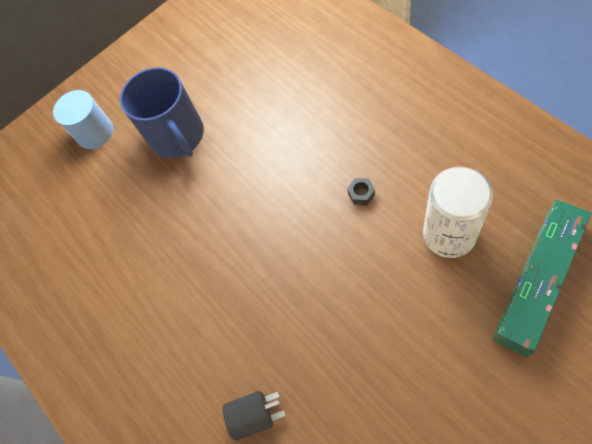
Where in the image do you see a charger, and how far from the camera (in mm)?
(250, 414), 601 mm

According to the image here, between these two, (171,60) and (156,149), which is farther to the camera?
(171,60)

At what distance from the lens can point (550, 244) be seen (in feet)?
2.076

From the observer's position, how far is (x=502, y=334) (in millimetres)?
600

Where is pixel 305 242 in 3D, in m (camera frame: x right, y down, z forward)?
(0.013, 0.028, 0.719)

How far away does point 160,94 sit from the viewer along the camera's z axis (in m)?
0.800

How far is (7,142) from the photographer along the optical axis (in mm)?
865

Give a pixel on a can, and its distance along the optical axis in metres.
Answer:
[456,211], 0.576 metres

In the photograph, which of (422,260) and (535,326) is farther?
(422,260)

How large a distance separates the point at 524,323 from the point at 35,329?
0.615 meters

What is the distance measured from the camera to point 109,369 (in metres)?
0.689

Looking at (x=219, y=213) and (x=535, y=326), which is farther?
(x=219, y=213)

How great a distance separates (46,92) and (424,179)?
0.625 meters

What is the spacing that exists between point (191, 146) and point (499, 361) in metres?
0.504

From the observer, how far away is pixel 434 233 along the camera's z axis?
25.04 inches

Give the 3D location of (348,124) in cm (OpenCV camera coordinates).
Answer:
(7.6, -14.1, 78.4)

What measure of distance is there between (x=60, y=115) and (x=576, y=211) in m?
0.704

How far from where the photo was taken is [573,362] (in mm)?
612

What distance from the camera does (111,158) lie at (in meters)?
0.822
